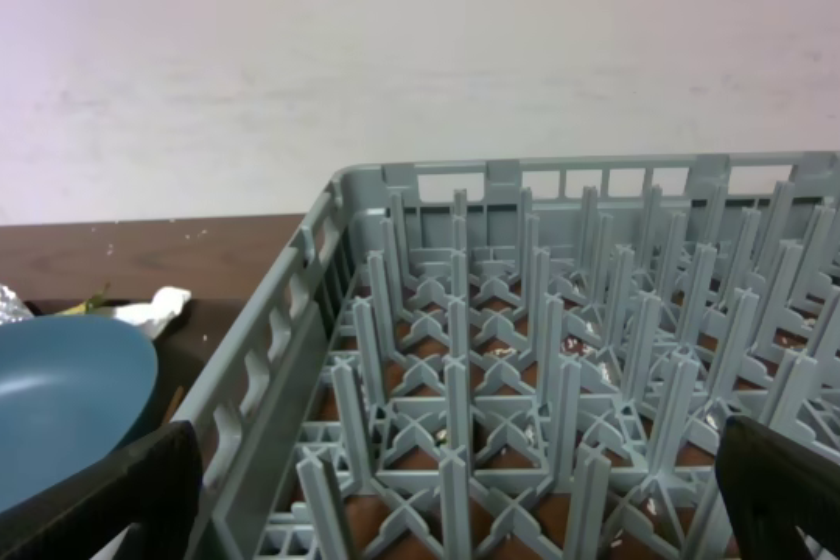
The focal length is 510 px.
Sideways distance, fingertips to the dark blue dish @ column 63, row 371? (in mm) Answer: About 274 millimeters left.
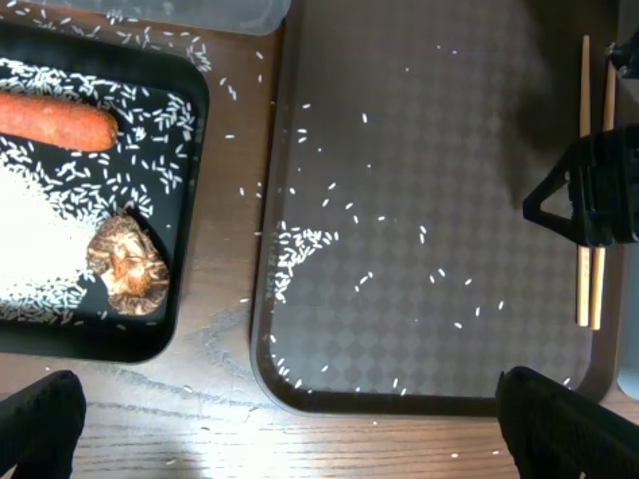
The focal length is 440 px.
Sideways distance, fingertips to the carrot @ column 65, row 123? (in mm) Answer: About 135 millimeters left.
